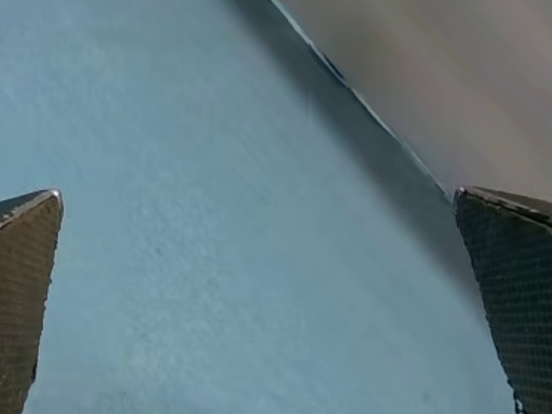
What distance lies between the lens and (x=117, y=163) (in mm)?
269

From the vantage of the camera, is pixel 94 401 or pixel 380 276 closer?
pixel 94 401

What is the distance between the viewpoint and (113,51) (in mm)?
336

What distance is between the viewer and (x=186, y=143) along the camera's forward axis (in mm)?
329

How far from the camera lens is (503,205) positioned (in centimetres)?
9.2

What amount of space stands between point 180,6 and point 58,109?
227mm

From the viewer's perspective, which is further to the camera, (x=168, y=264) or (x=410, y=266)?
(x=410, y=266)

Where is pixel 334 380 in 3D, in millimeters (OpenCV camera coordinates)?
(27, 81, 283)

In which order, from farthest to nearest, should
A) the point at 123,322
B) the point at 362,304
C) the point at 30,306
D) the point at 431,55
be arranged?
1. the point at 431,55
2. the point at 362,304
3. the point at 123,322
4. the point at 30,306

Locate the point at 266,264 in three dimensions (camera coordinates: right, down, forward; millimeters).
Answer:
(-5, 30, 305)

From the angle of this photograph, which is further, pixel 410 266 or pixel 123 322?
pixel 410 266

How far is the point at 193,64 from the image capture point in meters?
0.405

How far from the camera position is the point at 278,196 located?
0.368m

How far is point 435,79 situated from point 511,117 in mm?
80

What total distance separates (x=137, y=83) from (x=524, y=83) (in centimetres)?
39.6

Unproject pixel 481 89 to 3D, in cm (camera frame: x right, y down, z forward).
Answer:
(20.0, -11.5, 58.2)

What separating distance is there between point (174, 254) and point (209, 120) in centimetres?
13.4

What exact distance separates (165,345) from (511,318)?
151mm

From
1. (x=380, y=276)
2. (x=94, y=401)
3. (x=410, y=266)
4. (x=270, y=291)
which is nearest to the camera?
(x=94, y=401)

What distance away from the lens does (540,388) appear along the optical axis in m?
0.084

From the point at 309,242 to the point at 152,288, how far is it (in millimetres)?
144

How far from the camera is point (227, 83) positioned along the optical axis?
425 mm

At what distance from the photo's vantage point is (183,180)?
30.0 cm
